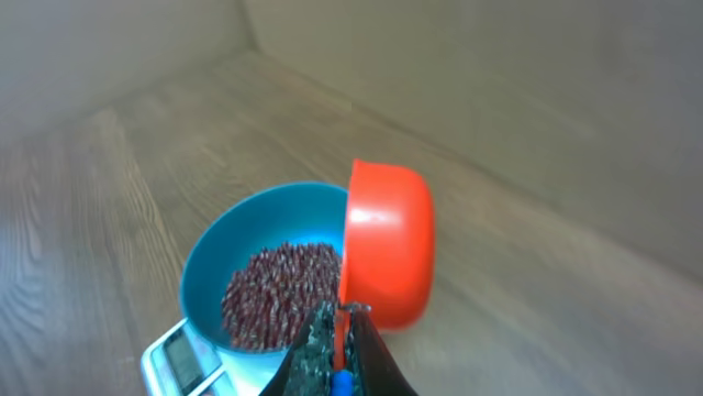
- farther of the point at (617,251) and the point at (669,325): The point at (617,251)
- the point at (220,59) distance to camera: 93.8 cm
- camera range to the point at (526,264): 36.1 cm
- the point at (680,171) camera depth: 28.3 cm
